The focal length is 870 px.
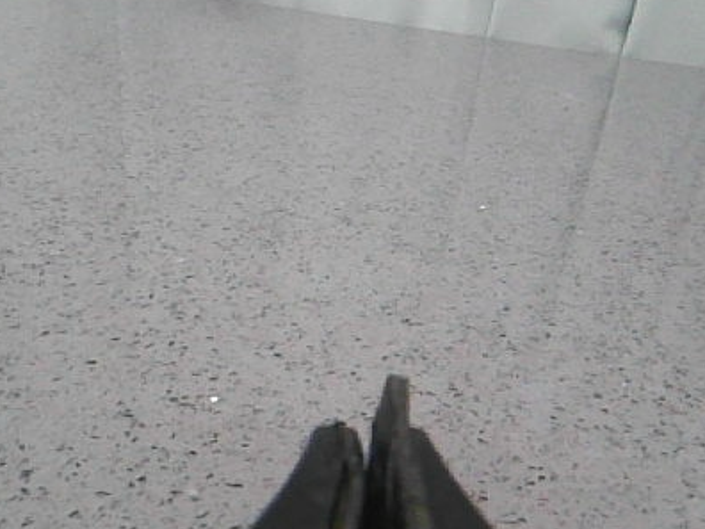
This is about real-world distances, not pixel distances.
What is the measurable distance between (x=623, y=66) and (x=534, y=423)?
53.6 centimetres

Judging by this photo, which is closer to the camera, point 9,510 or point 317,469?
point 317,469

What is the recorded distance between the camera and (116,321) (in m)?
0.277

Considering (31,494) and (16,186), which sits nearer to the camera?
(31,494)

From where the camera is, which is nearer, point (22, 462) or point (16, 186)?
point (22, 462)

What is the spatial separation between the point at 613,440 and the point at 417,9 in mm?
573

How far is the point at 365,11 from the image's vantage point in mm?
759

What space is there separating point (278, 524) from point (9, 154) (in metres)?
0.343

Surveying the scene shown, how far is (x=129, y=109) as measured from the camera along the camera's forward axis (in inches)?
18.40

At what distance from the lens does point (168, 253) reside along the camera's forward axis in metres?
0.323

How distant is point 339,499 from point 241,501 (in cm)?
11.8

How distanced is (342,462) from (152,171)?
0.307 m

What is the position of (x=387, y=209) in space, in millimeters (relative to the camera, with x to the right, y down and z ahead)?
(15, -24, 388)

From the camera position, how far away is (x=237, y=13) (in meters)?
0.725

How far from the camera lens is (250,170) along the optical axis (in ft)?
1.347

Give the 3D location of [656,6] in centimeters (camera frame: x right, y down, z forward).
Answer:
(25.4, -21.6, 73.5)

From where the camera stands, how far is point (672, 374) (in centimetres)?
28.5

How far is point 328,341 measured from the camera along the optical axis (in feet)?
0.919

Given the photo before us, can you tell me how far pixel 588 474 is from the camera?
23.3 cm

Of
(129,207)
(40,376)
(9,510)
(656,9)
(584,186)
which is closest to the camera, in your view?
(9,510)

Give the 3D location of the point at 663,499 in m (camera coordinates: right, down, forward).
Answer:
(0.082, 0.062, 0.227)

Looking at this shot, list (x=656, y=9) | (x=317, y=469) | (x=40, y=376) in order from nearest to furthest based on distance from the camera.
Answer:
(x=317, y=469)
(x=40, y=376)
(x=656, y=9)

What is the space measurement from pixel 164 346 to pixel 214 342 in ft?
0.049
